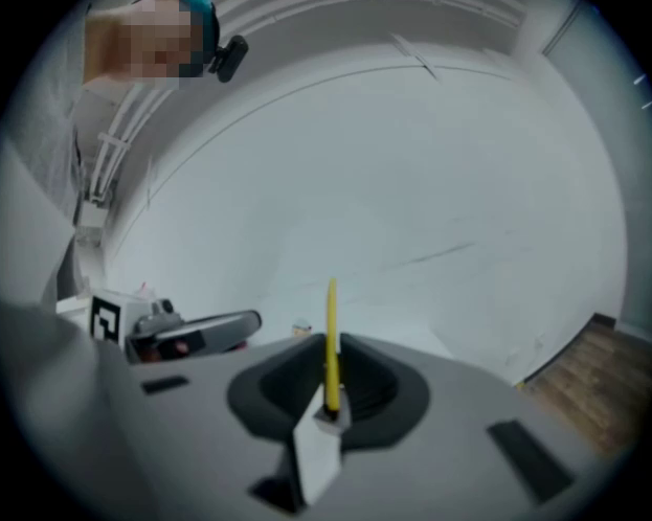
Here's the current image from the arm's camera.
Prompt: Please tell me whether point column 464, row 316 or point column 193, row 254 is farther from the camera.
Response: Point column 193, row 254 is the farther one.

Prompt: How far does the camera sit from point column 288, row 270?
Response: The camera is 67.7 centimeters from point column 288, row 270.

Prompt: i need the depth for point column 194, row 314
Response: Depth: 85.8 centimeters.

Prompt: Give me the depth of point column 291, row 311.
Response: That's 68.6 centimeters.

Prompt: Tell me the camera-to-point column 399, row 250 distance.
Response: Point column 399, row 250 sits about 56.2 centimeters away.

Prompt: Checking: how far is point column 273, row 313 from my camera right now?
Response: Approximately 70.9 centimeters.

